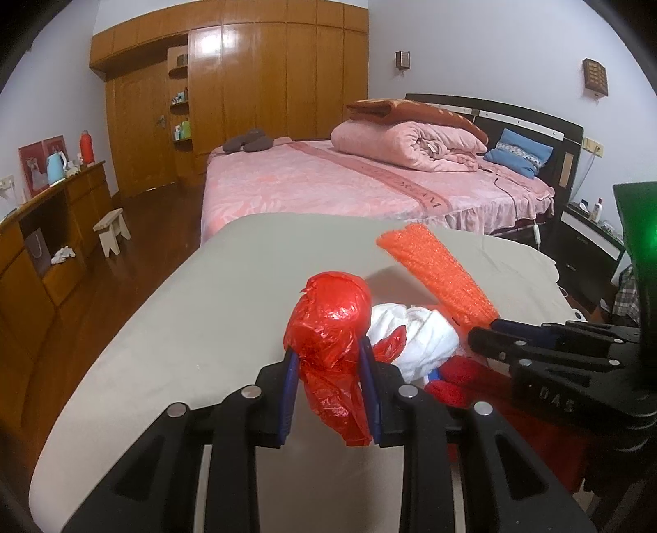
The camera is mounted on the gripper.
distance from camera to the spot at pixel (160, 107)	2.06 meters
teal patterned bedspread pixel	can't see any teal patterned bedspread
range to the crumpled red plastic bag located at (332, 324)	0.11 meters
